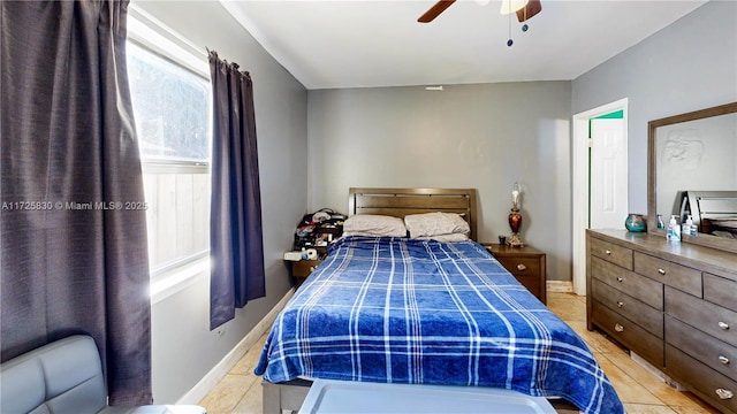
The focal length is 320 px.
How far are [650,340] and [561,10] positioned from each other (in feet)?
7.54

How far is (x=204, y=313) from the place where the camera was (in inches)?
75.5

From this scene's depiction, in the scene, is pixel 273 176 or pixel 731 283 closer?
pixel 731 283

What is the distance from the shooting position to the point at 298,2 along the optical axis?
2.09 metres

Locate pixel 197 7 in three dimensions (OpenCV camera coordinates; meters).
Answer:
(-0.99, -1.16, 1.83)

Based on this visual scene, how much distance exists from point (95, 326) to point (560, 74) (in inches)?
165

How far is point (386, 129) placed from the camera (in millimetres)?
3775

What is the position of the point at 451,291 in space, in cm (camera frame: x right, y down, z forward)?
(49, 50, 185)

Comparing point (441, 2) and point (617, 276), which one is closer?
point (441, 2)

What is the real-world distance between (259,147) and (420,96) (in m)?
2.06

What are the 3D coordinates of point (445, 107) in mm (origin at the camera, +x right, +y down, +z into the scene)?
(898, -1168, 3695)

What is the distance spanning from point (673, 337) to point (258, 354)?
2763mm

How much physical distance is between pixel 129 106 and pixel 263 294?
5.19 ft

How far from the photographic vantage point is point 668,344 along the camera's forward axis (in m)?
1.95

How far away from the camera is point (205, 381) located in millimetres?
1924

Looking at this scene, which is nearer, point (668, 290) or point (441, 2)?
point (441, 2)

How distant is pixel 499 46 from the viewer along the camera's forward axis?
2705 mm

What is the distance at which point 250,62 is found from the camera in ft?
8.03

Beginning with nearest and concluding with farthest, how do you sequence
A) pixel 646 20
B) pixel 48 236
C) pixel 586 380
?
pixel 48 236 → pixel 586 380 → pixel 646 20

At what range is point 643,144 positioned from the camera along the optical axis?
2617mm

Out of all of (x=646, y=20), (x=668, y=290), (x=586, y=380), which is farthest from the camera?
(x=646, y=20)

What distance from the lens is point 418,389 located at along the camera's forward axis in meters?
1.29

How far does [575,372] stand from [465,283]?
0.73 meters
